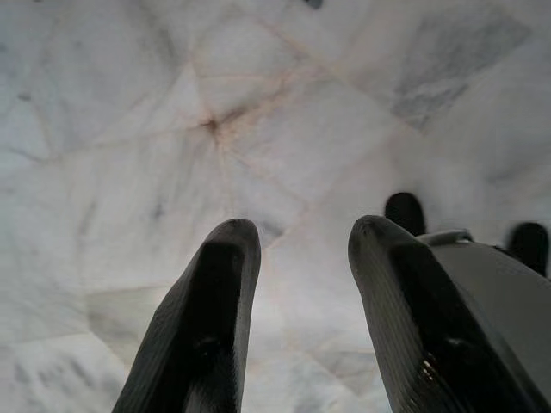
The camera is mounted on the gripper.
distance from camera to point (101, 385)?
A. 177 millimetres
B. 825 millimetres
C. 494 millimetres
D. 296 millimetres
B. 825 millimetres
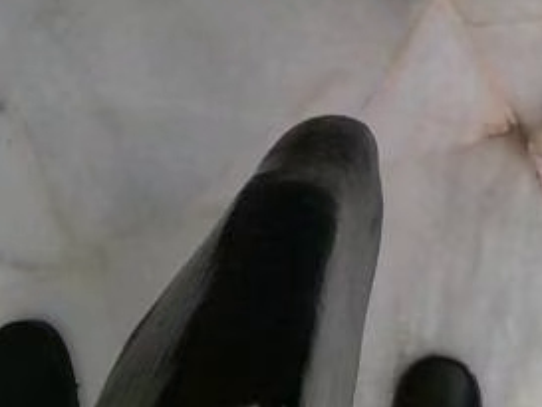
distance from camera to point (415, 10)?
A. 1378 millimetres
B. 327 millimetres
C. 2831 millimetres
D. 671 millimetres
D. 671 millimetres
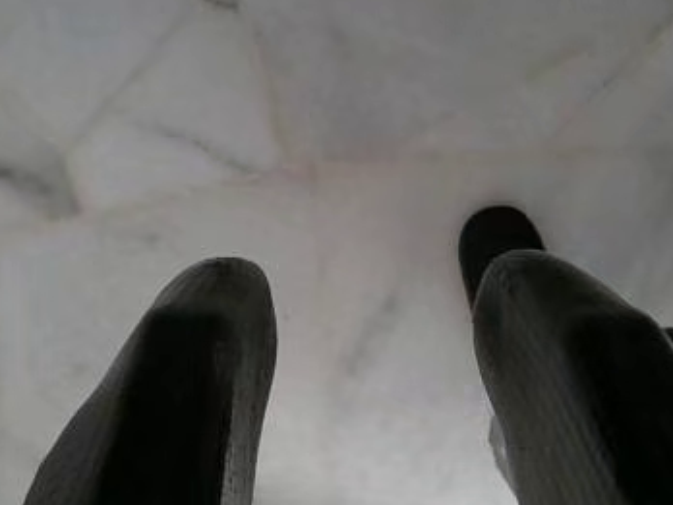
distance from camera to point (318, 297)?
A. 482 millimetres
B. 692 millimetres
B. 692 millimetres
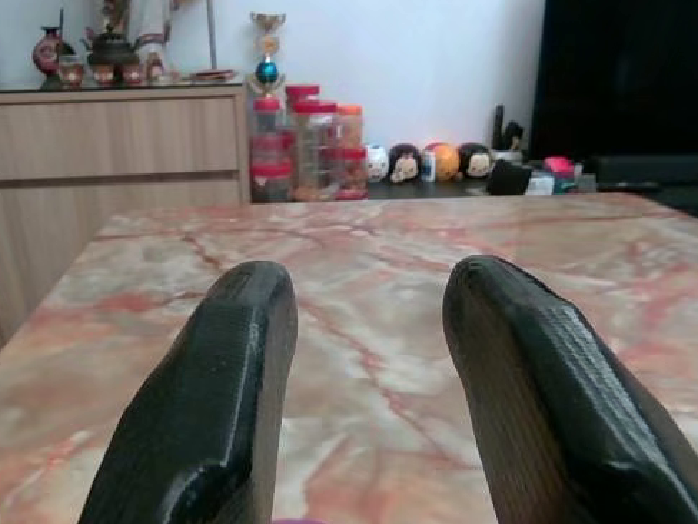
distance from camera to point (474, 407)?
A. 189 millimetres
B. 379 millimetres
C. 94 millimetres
C. 94 millimetres
